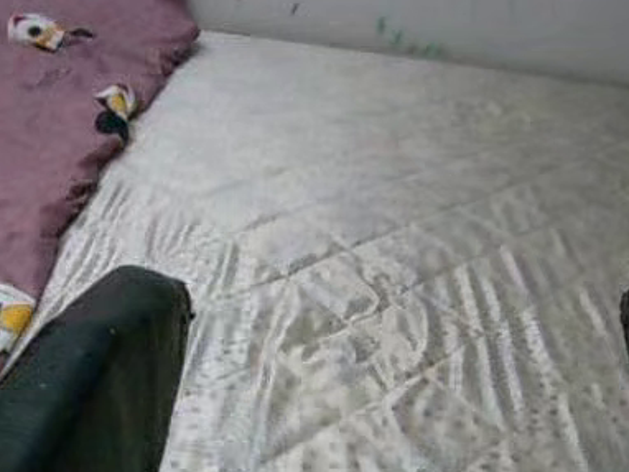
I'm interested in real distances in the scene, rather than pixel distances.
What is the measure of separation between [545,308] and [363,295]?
7.61 inches

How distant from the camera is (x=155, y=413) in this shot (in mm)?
89

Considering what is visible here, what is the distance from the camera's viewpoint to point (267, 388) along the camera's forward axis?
1.832 ft

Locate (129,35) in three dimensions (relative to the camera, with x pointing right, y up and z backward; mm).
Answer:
(-304, 332, -1142)

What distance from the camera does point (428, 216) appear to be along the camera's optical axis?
827 millimetres

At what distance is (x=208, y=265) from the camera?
2.280 feet

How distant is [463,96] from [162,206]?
0.65 metres

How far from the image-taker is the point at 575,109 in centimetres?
122.1

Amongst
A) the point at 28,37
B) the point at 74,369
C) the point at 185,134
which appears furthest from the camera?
the point at 28,37

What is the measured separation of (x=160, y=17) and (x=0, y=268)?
69.4 centimetres

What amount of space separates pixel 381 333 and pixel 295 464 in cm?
17.3

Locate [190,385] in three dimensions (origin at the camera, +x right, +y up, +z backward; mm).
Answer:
(-100, -122, -553)

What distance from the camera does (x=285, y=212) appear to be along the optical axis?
79.9cm

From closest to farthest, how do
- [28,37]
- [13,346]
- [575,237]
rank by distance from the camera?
[13,346]
[575,237]
[28,37]

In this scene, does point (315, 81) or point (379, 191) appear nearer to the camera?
point (379, 191)

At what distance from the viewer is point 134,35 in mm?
1145

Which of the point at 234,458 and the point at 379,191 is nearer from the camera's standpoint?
the point at 234,458

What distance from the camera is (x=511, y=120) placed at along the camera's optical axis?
1136 millimetres

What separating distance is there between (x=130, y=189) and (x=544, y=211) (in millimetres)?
523

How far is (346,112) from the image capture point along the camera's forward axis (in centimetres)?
108.4

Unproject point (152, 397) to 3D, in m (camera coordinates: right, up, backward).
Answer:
(-0.020, -0.021, -0.087)

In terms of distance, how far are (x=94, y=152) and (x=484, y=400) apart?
54.8cm
